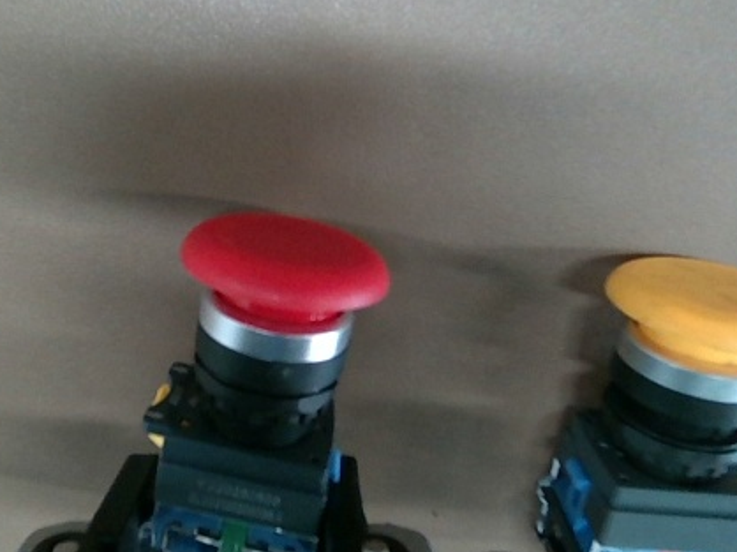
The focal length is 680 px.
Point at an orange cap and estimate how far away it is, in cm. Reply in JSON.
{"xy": [713, 309], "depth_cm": 13.1}
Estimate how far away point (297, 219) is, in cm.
14.0
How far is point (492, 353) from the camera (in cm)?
16.0
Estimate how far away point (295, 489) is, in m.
0.125
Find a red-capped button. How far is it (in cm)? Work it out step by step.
Location: (281, 261)
Opposite edges: (180, 250), (387, 293)
Size in pixels = sqrt((387 - 180)^2 + (293 - 250)^2) = 211 px
Real size ≈ 3.9 cm
Depth = focal length * real size / size in pixels = 680 * 3.9 / 211 = 12.6 cm
